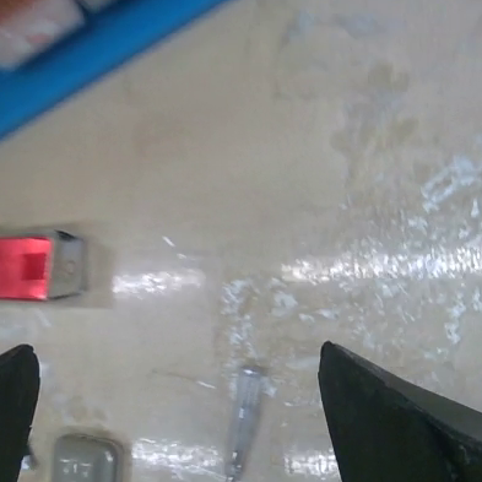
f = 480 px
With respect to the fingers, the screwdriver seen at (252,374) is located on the right.
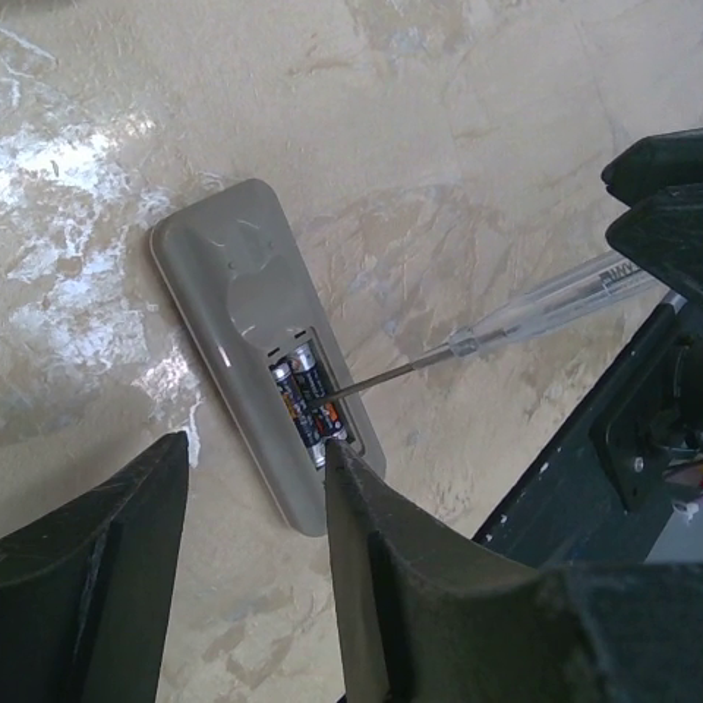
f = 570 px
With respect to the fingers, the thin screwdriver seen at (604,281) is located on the right.
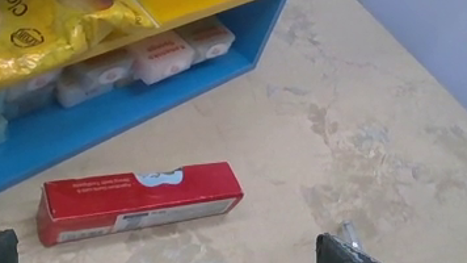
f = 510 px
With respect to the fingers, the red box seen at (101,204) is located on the left.
